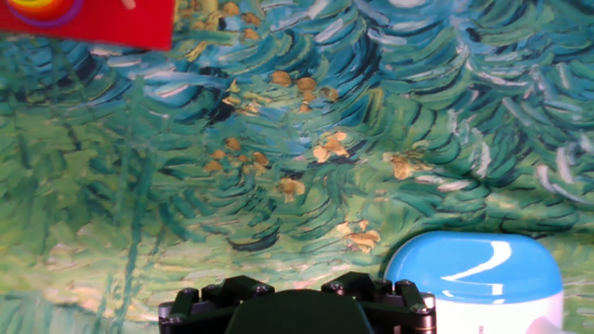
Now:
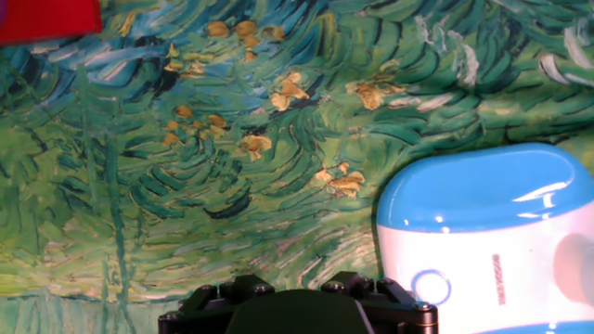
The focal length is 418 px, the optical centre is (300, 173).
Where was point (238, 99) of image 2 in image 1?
[284, 143]
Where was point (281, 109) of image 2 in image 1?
[320, 160]
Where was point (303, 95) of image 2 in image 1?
[344, 153]
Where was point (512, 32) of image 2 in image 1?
[520, 140]
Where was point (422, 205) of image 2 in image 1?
[430, 273]
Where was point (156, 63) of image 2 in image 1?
[216, 94]
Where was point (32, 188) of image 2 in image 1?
[54, 185]
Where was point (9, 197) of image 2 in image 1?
[24, 188]
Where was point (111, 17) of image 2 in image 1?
[182, 40]
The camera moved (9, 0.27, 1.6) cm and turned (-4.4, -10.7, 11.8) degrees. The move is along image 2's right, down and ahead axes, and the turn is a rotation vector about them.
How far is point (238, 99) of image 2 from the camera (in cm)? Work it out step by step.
In image 1: (284, 143)
Lens distortion: small
Without the rotation = (284, 143) rotated by (4.4, 10.7, -11.8) degrees = (353, 106)
Shift in x = 353 - 238 = 115 px
Pixels from centre = 353 - 300 = 53 px
Depth = (focal length * move right - pixels from centre * move ahead) / shift = (418 * 9 - 53 * 1.6) / 115 = (3762 - 84.8) / 115 = 3677.2 / 115 = 32.0 cm
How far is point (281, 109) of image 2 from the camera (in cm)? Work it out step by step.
In image 1: (320, 160)
Lens distortion: small
Without the rotation = (320, 160) rotated by (4.4, 10.7, -11.8) degrees = (393, 115)
Shift in x = 393 - 281 = 112 px
Pixels from centre = 393 - 300 = 93 px
Depth = (focal length * move right - pixels from centre * move ahead) / shift = (418 * 9 - 93 * 1.6) / 112 = (3762 - 148.8) / 112 = 3613.2 / 112 = 32.3 cm
